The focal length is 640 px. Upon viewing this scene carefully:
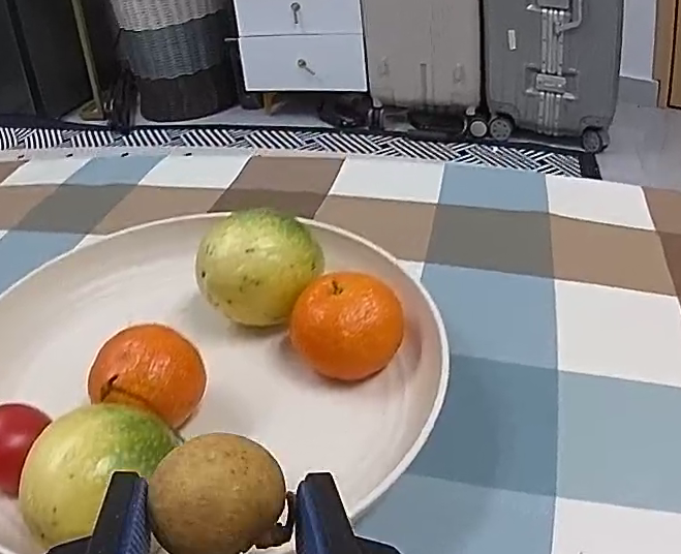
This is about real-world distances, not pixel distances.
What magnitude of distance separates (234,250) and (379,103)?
4.826ft

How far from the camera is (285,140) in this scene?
161.9cm

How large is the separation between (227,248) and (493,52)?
1.40 meters

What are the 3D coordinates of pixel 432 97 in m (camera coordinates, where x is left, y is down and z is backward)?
(-0.247, -0.460, -1.584)

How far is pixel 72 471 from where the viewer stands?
0.486 ft

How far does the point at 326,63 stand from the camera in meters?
1.61

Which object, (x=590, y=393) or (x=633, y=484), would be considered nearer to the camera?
(x=633, y=484)

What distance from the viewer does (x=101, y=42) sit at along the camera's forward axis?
190.3 centimetres

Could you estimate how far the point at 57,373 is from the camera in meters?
0.25

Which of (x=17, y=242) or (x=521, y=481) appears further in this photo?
(x=17, y=242)

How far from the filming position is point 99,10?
1.86 m

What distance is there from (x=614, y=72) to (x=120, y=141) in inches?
52.31

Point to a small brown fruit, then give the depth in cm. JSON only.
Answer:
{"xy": [217, 498], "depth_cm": 10.5}

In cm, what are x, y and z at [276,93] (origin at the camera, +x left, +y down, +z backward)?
(16.8, -52.1, -174.4)

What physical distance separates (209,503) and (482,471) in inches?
4.98

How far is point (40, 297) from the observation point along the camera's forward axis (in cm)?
26.9

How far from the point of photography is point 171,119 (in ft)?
5.89

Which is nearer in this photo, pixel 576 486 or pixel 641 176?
pixel 576 486
